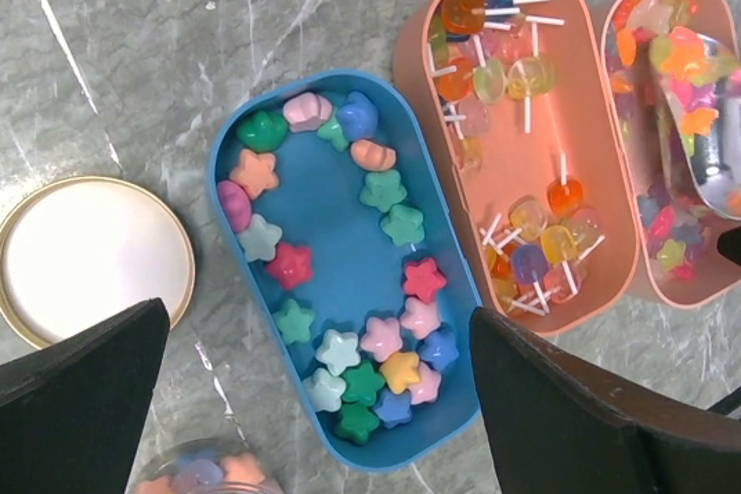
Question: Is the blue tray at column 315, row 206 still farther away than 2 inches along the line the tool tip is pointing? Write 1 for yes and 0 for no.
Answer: 1

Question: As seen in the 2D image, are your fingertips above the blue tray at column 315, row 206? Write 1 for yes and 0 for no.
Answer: 0.

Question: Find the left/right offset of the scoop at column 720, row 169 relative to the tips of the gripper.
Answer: 8.4 inches right.

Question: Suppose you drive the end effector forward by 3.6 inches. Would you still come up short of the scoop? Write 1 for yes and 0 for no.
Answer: 1

